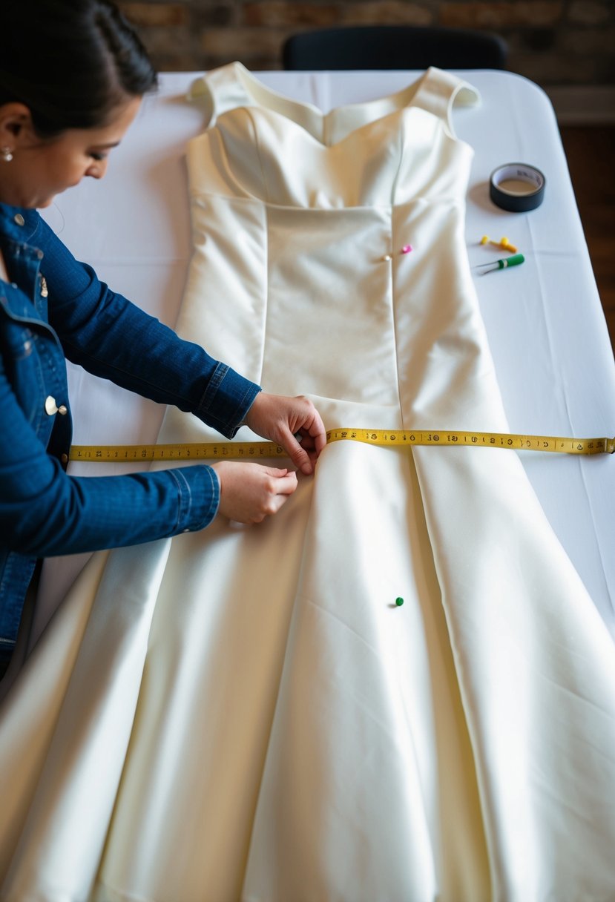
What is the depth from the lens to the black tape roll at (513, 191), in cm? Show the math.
Edges: (488, 187), (545, 187)
Actual size parallel to the image plane: about 13.2 cm
Size in pixels = 545 - 488 = 57 px
Focal length: about 830 px
Distance from the camera = focal length * actual size / size in pixels = 830 * 13.2 / 57 = 192.2 cm
